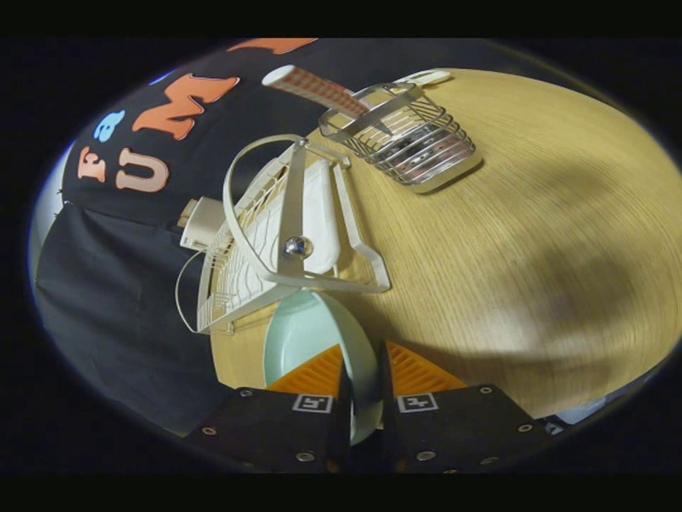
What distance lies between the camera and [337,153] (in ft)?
0.944

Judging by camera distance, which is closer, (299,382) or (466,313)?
(299,382)

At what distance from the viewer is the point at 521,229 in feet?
0.398

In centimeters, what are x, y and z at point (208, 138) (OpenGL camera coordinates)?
(-41.3, 41.4, -54.2)

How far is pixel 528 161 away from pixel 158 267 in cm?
123.8

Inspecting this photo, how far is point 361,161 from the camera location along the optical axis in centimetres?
27.2

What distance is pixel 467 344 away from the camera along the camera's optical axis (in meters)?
0.127

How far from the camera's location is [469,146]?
0.139 meters

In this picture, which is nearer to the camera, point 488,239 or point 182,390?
point 488,239

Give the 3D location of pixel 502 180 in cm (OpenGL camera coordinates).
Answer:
(12.0, 6.7, -13.7)

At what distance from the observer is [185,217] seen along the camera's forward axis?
0.590 metres

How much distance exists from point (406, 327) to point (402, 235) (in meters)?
0.090

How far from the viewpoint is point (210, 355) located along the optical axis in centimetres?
87.5

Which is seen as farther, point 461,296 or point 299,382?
point 461,296

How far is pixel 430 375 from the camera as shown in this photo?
0.092 m

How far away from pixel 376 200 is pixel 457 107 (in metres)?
0.156

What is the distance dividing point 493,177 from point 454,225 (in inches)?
2.21

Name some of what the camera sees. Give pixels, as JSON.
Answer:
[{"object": "plate", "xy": [310, 334]}]
